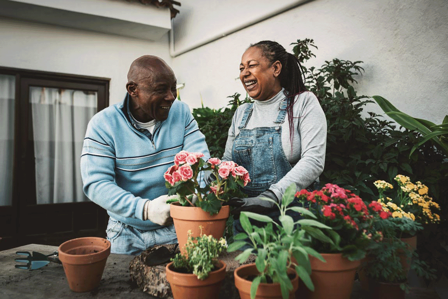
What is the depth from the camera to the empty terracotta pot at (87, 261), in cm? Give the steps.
Opposite edges: (84, 237), (84, 291)
Physical span parallel to the image plane ≈ 19.3 cm
Span in pixels = 291 - 237 = 54 px
Focal length ≈ 310 px
Distance from the camera = focal length * physical span / span in pixels = 310 * 19.3 / 54 = 110.8 cm
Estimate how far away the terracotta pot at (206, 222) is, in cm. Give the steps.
Opposite edges: (170, 215), (229, 215)
Physical span parallel to the image plane ≈ 21.9 cm
Span in pixels = 229 - 170 = 59 px
Distance from the camera = focal length * physical span / span in pixels = 310 * 21.9 / 59 = 115.1 cm
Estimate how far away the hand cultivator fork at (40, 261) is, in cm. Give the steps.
Opposite edges: (14, 260), (59, 260)
Physical span parallel to the image plane ≈ 20.2 cm
Span in pixels = 59 - 14 = 45 px
Distance from the camera = focal length * physical span / span in pixels = 310 * 20.2 / 45 = 139.2 cm
